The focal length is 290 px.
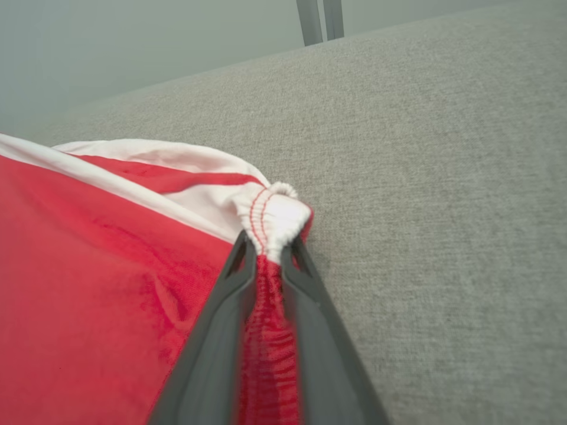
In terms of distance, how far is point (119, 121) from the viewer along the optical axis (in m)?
0.26

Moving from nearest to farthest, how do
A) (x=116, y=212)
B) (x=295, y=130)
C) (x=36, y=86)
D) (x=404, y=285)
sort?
1. (x=404, y=285)
2. (x=116, y=212)
3. (x=295, y=130)
4. (x=36, y=86)

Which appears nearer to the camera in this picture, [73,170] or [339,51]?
[73,170]

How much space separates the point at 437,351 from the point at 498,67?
0.569ft

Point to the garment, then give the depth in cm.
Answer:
[56,265], 13.3 cm

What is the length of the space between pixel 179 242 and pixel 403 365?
0.10 metres

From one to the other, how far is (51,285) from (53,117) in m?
0.32

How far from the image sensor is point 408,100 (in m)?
0.17

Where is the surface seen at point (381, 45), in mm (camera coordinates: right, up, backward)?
(79, 134, -239)

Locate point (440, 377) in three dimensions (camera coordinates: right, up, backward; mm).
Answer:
(47, -49, -90)

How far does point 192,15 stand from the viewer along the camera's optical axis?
535 mm

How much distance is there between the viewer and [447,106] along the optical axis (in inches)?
6.39

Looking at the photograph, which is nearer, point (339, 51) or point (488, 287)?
point (488, 287)

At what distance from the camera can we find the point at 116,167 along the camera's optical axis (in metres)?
0.17

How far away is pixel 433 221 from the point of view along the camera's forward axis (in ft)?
0.40

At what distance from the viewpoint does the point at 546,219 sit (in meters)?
0.11

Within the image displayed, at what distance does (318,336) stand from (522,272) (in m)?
0.08

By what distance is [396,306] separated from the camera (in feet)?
0.34
